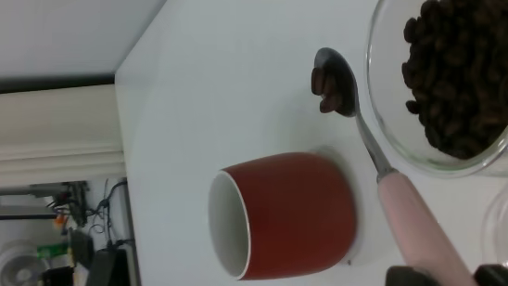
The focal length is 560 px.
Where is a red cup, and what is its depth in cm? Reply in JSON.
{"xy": [282, 211], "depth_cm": 37.6}
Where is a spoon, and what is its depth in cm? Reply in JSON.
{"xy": [426, 248], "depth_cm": 12.4}
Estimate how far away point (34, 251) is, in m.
2.814
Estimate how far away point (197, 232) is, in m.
0.715
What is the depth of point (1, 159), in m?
0.959
